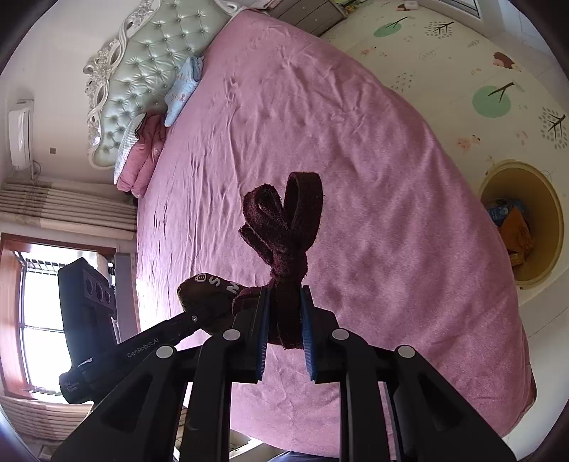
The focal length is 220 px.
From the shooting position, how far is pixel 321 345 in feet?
0.255

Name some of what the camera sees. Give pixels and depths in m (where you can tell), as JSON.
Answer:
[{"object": "bed", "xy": [356, 160], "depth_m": 0.305}, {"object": "patterned play mat", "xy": [480, 71]}, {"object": "brown sock", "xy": [206, 288], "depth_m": 0.173}, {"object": "round yellow bin", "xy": [555, 227]}, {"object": "tufted green headboard", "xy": [142, 78], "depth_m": 1.118}, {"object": "window", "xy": [32, 320]}]

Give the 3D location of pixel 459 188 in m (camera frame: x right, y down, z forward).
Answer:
(0.218, -0.062, 0.200)

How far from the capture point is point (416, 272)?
8.91 inches

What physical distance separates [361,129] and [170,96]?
1702mm

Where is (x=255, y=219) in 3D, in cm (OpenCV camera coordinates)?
(-1.5, -1.0, 11.9)

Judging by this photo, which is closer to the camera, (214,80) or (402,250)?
(402,250)

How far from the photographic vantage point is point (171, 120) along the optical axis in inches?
48.50

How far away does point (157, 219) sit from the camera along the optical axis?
3.622ft

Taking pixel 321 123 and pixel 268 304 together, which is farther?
pixel 321 123

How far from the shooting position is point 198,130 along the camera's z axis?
804 millimetres

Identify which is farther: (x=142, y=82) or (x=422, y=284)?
(x=142, y=82)

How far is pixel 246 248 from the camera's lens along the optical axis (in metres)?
0.459

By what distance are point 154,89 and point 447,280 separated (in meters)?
2.085

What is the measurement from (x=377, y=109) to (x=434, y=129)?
58.2 centimetres

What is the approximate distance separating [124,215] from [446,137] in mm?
2809

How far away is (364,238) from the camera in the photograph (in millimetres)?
283

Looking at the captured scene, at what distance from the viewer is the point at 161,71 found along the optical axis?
3.730 ft
